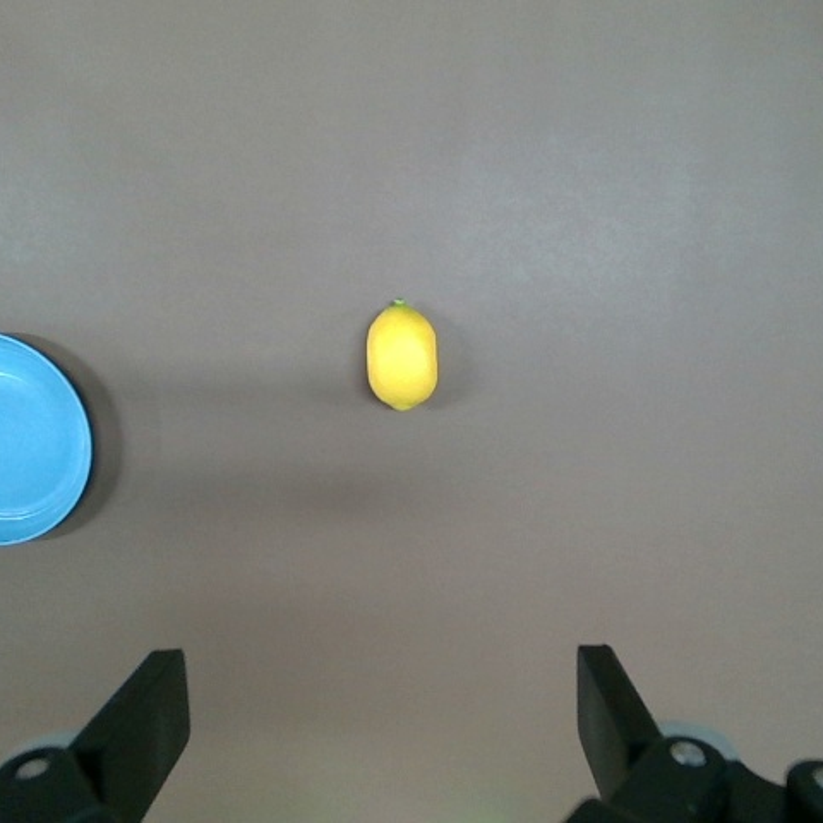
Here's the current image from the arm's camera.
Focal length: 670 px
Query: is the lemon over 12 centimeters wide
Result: nope
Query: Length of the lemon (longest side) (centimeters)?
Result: 9.3 centimeters
